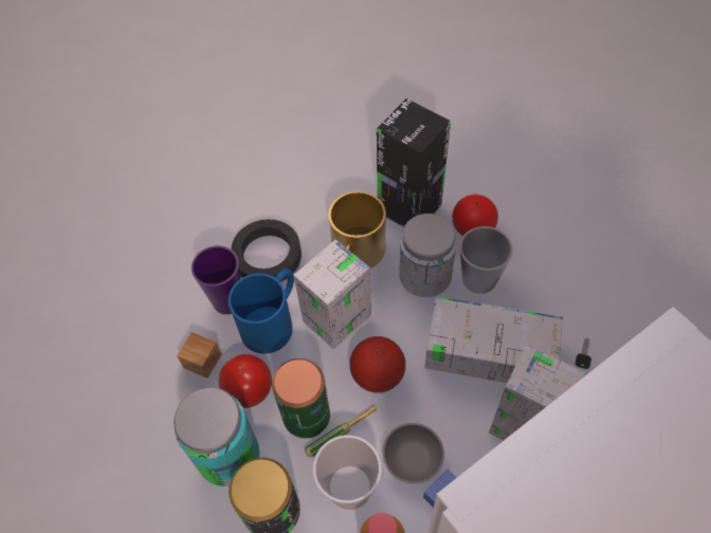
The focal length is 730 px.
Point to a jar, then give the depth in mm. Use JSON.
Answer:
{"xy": [426, 255], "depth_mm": 1005}

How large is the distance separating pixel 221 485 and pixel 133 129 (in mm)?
674

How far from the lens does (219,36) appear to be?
142.3 cm

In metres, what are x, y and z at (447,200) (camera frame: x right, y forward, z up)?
(0.148, 1.195, 0.107)

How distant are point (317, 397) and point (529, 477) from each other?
55.0cm

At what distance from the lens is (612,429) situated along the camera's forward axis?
37.7 cm

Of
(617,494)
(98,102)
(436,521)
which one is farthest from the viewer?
(98,102)

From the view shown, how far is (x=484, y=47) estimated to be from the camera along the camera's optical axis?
1380 millimetres

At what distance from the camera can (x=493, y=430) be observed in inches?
38.29

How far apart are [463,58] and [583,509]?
113.0cm

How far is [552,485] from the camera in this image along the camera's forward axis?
1.192 ft

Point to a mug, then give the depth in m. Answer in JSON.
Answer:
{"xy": [260, 305], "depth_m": 1.089}

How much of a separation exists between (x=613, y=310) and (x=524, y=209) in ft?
0.696

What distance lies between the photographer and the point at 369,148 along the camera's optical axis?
49.55 inches

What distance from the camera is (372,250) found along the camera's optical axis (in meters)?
1.092

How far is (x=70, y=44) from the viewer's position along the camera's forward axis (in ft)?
4.682

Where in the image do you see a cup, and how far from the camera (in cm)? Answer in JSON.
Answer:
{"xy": [486, 255], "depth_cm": 110.5}

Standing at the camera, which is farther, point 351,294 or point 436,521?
point 351,294

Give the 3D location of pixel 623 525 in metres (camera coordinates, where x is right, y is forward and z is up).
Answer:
(0.127, 0.353, -0.123)

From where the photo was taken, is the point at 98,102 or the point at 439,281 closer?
the point at 439,281
